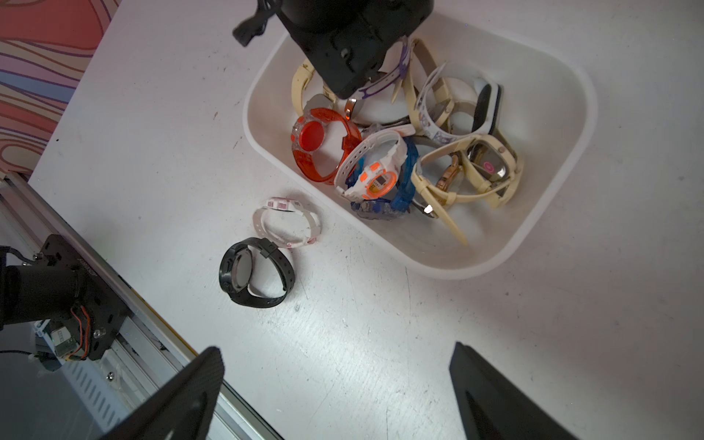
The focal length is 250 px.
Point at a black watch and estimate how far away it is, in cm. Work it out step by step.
Pixel: (238, 263)
Edges: (230, 298), (280, 251)
Size in pixels = sqrt((280 - 230)^2 + (298 - 251)^2) = 69 px
True size: about 6.5 cm
Depth = focal length * true size / size in pixels = 250 * 6.5 / 69 = 23.6 cm
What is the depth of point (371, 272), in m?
0.23
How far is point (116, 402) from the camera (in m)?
0.28
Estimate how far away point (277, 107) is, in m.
0.27
